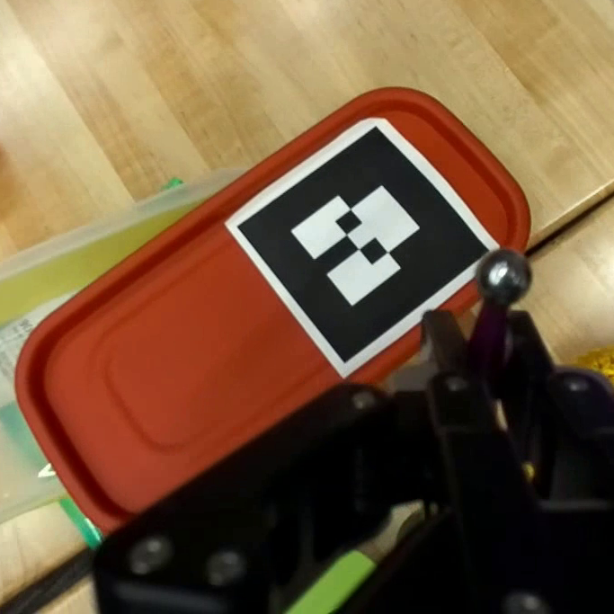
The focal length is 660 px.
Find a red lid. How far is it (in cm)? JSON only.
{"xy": [173, 372], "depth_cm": 29.1}
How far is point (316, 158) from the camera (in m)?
0.319
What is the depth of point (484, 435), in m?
0.103
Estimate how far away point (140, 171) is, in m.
0.442
